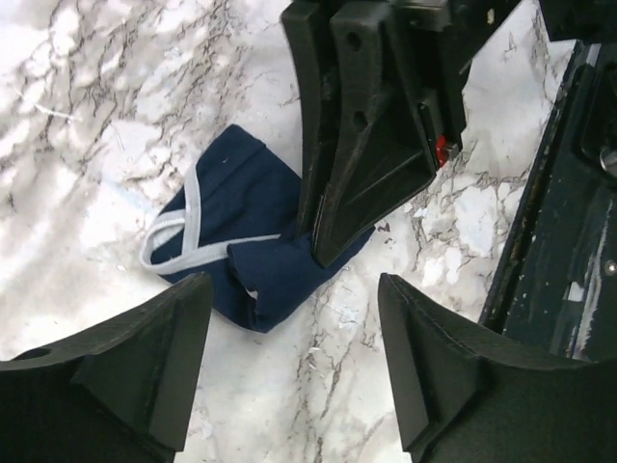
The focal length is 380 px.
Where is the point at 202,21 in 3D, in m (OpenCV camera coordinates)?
(-0.075, -0.148, 0.258)

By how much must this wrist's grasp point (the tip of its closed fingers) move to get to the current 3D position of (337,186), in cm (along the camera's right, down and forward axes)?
(1.9, -4.3, 3.5)

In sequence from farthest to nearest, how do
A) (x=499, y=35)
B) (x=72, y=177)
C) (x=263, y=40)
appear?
(x=499, y=35), (x=263, y=40), (x=72, y=177)

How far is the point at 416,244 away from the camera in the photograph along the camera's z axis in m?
0.268

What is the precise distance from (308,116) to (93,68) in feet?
0.476

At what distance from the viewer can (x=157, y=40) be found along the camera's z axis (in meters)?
0.246

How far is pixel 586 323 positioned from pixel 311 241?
24.2cm

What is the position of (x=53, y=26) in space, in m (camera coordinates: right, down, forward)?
(-0.158, -0.128, 0.229)

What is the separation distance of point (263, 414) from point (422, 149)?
16.9cm

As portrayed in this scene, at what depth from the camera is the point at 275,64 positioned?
0.267 m

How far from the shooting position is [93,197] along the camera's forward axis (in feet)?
0.701

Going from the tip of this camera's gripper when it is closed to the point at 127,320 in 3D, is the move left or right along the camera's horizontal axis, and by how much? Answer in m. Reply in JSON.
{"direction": "left", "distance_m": 0.040}

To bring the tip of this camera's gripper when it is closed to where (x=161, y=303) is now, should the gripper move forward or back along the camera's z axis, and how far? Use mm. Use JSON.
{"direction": "back", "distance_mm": 41}

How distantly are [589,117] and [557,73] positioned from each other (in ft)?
0.167

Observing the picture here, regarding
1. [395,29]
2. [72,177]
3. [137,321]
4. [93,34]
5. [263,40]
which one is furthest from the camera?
[263,40]

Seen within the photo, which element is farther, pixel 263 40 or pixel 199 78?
pixel 263 40

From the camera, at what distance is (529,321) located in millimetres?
282

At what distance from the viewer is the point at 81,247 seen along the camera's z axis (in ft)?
0.677

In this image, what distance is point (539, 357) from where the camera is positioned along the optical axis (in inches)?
2.79

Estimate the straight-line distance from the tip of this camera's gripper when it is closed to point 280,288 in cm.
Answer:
4.8

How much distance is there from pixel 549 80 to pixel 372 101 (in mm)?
287

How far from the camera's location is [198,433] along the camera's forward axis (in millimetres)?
203

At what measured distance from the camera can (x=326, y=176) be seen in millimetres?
201

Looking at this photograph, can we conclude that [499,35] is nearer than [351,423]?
No

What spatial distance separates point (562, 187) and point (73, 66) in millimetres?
376

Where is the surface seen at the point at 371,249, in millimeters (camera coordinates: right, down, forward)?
(41, 9, 257)

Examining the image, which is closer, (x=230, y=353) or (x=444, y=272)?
(x=230, y=353)
